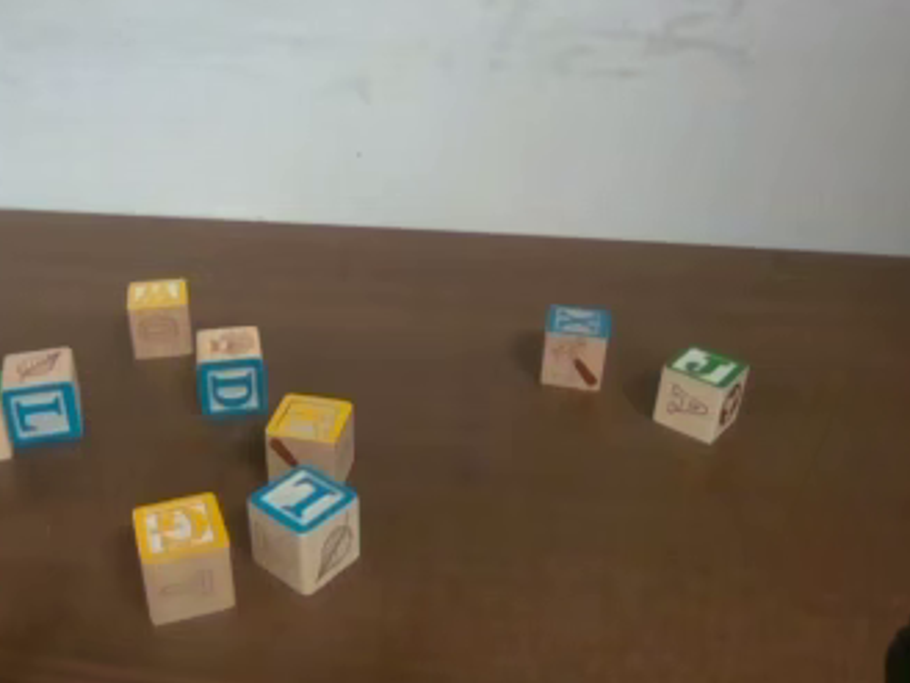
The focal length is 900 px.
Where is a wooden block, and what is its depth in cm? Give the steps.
Position in the image: (305, 529)
Edge pixels: (257, 562), (354, 493)
Span in the image = √((354 − 257)² + (562 − 493)²) = 119 px
Actual span ≈ 4.6 cm
Depth = focal length × actual span / span in the image = 900 × 4.6 / 119 = 34.8 cm
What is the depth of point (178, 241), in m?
0.61
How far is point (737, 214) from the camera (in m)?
0.61
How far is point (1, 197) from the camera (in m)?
0.66
